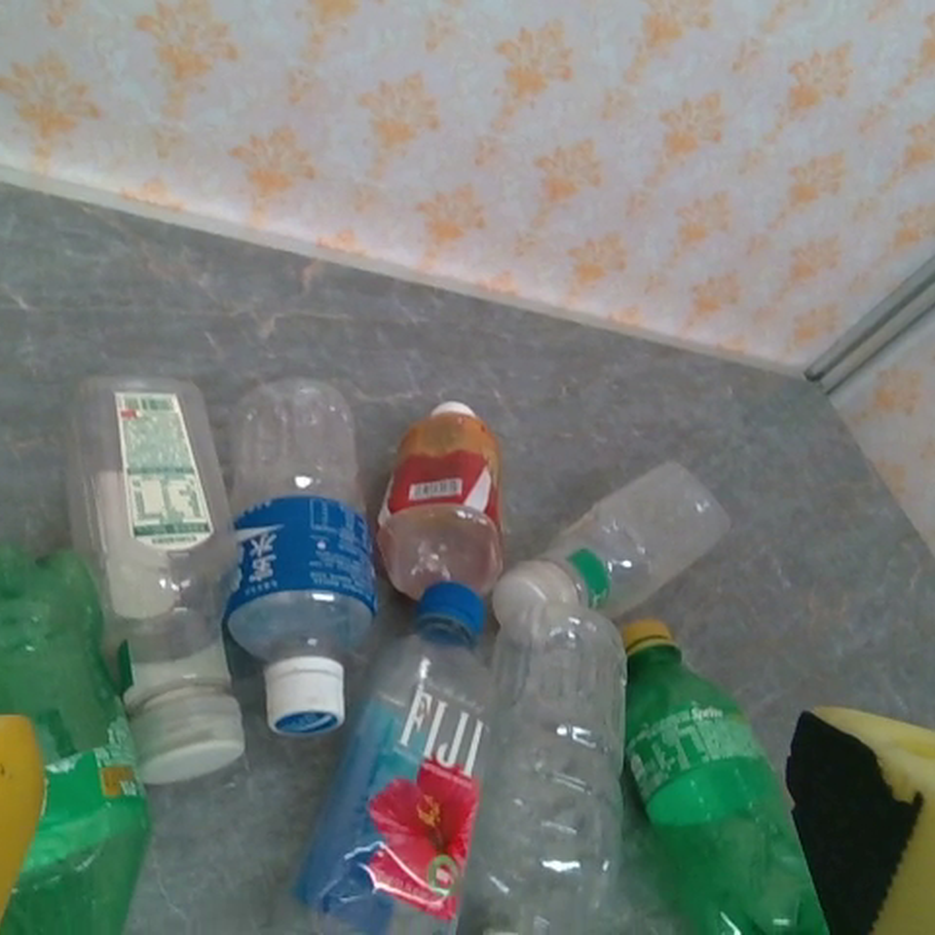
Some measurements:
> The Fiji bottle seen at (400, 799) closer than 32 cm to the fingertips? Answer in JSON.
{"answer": true}
